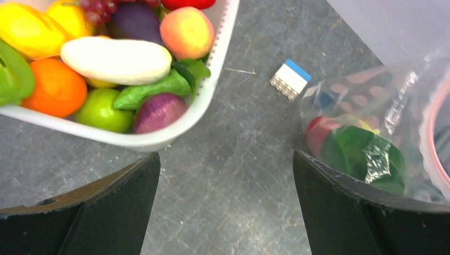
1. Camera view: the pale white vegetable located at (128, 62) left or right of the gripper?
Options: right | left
left
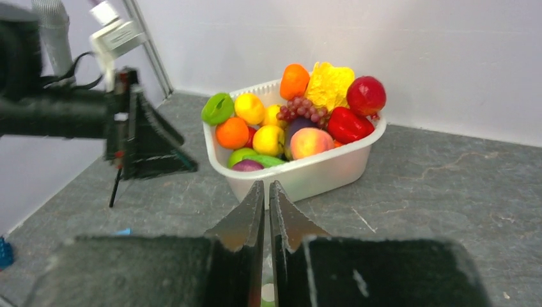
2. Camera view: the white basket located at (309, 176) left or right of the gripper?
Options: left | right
right
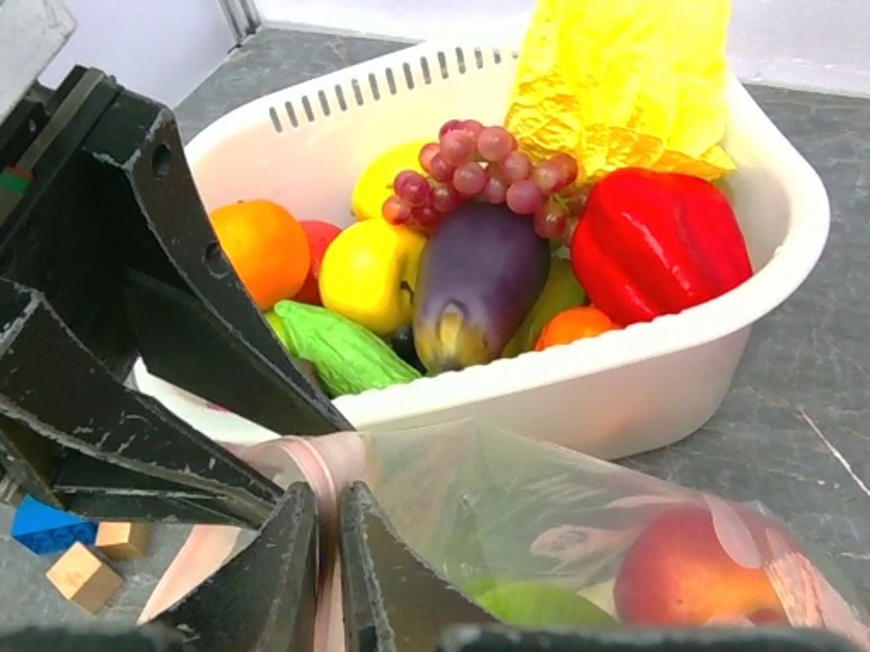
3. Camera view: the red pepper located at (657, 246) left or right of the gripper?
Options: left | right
right
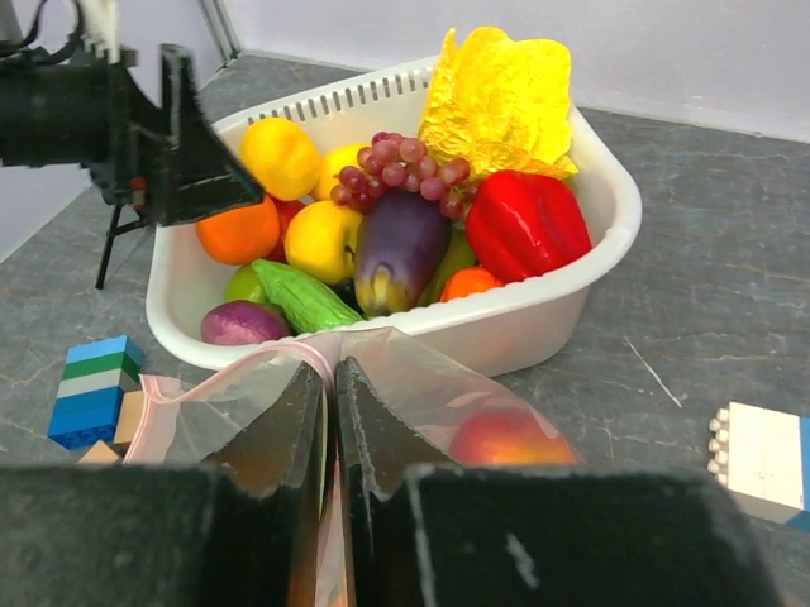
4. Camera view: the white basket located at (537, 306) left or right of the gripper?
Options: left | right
right
